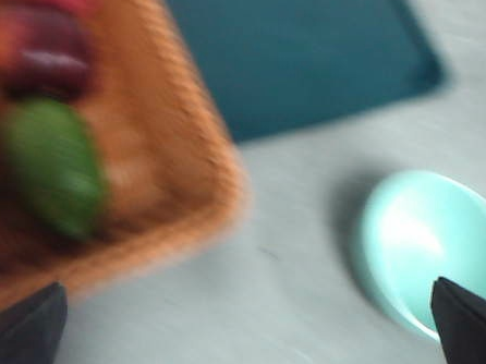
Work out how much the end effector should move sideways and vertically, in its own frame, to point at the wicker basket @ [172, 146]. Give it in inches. left: 2.2, down: 1.2
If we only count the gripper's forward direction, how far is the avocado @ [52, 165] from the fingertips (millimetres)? 158
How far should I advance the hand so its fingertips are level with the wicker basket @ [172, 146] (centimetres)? 22.1
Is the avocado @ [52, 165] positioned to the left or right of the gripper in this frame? left
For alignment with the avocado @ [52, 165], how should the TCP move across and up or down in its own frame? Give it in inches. left: 4.4, down: 0.8
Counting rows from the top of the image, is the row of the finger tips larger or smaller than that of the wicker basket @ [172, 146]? larger
